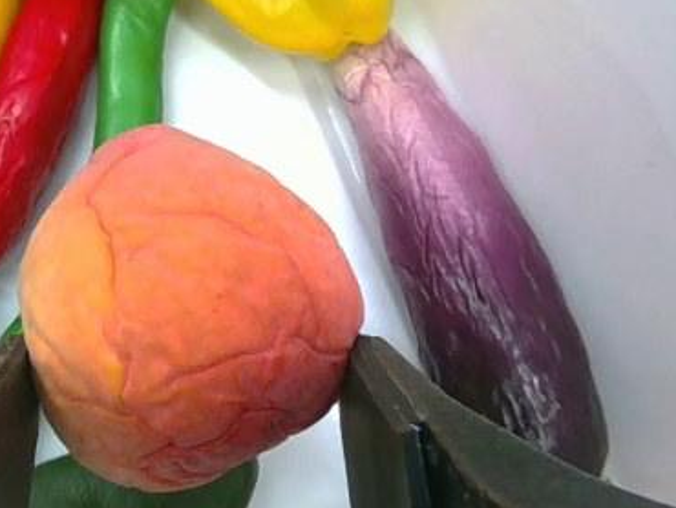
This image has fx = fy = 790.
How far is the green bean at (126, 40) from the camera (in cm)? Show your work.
True size: about 2.0 cm
Edge pixels: (98, 37), (165, 46)
Apparent size = sqrt((165 - 98)^2 + (46 - 37)^2) = 68 px
Depth = focal length * true size / apparent size = 790 * 2.0 / 68 = 23.2 cm
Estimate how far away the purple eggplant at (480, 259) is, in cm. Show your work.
True size: about 4.0 cm
Edge pixels: (401, 293), (536, 236)
Apparent size = sqrt((536 - 401)^2 + (293 - 236)^2) = 147 px
Depth = focal length * true size / apparent size = 790 * 4.0 / 147 = 21.5 cm
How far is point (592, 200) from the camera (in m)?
0.20
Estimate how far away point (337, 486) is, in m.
0.24
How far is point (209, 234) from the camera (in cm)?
12.7
